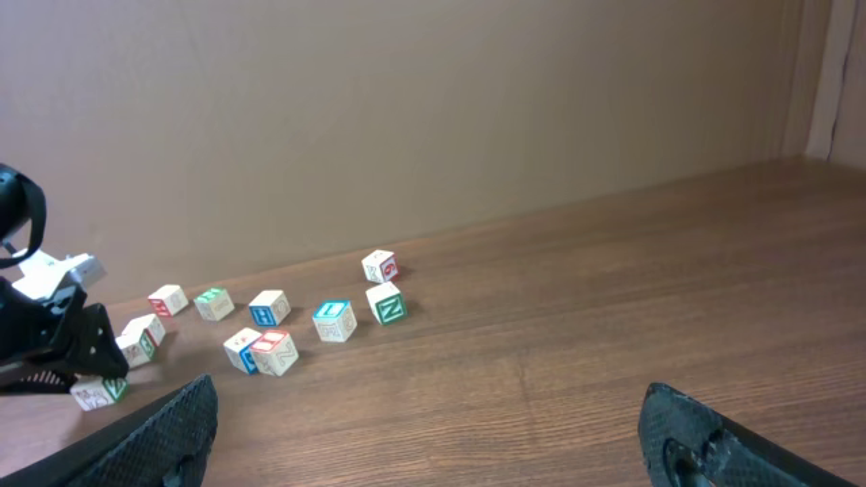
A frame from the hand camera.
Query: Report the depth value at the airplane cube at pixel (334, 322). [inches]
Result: 17.1 in
